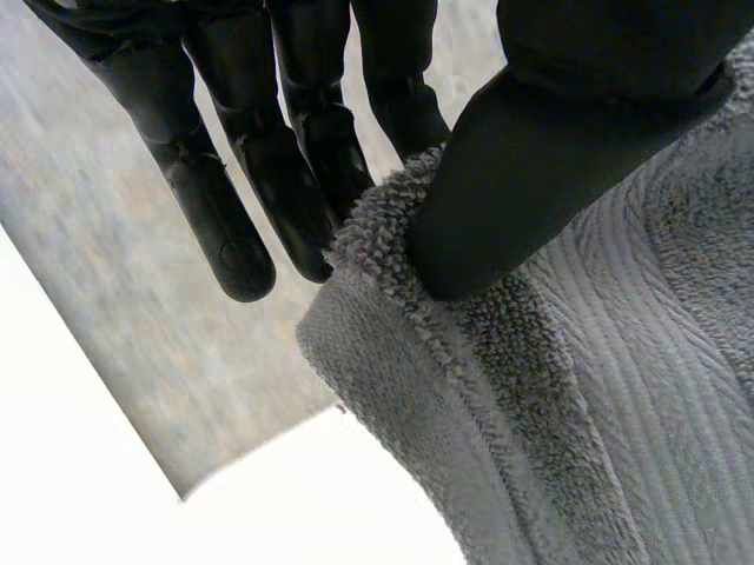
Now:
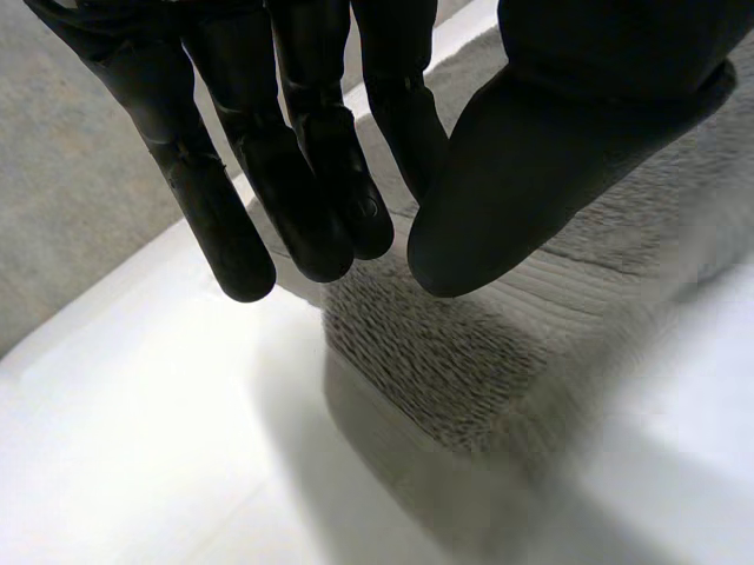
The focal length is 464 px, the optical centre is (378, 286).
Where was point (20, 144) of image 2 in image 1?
[249, 326]
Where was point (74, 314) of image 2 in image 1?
[254, 475]
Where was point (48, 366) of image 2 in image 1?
[231, 531]
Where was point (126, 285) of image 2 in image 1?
[301, 464]
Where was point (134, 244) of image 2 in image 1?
[309, 412]
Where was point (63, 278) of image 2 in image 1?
[249, 432]
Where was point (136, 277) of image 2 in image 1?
[310, 458]
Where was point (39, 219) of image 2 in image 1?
[245, 383]
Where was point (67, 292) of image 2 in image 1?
[249, 444]
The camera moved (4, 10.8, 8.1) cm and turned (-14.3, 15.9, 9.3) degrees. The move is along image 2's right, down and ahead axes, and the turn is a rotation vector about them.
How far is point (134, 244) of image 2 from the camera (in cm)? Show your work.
In image 1: (309, 412)
Lens distortion: small
Without the rotation = (309, 412) rotated by (14.3, -15.9, -9.3) degrees = (187, 319)
Parallax in y = 319 - 244 = 75 px
Pixels from centre = 319 - 286 = 33 px
Depth = (focal length * move down - pixels from centre * move ahead) / parallax = (464 * 10.8 - 33 * 8.1) / 75 = (5011.2 - 267.3) / 75 = 4743.9 / 75 = 63.3 cm
